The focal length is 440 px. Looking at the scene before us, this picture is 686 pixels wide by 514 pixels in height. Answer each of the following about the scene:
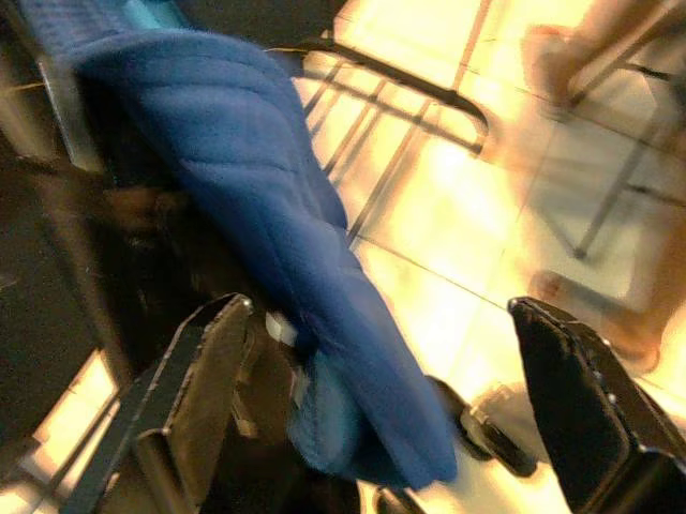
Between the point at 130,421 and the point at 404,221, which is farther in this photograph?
the point at 404,221

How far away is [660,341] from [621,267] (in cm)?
16.9

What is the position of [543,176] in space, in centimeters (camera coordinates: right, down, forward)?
(44.7, -18.3, 97.7)

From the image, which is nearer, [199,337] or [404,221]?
[199,337]

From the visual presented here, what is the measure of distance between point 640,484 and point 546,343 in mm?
31

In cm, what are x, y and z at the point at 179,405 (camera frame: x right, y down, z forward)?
(-2.7, 2.4, 7.0)

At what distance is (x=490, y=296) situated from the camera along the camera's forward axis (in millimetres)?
888

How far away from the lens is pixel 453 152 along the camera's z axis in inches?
38.71

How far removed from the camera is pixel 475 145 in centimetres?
99.9

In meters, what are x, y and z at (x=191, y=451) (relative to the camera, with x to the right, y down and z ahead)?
(-0.026, 0.033, 0.073)

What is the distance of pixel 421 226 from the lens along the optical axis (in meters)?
0.927

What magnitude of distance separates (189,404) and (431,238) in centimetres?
87.7

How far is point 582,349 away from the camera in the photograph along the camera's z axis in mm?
82

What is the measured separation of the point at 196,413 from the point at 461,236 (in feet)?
2.958

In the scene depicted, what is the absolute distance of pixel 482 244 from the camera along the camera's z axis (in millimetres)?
927

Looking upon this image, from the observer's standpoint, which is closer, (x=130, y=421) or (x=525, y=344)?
(x=130, y=421)

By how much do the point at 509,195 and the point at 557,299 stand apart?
25.3 centimetres

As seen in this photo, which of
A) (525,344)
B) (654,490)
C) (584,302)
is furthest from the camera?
(584,302)

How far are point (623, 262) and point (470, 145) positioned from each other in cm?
40.9

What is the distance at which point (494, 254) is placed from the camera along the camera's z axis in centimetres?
92.1

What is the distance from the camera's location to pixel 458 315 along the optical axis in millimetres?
872

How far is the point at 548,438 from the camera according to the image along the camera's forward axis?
0.088m

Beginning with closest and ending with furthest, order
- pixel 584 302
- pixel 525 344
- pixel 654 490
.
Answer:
pixel 654 490, pixel 525 344, pixel 584 302
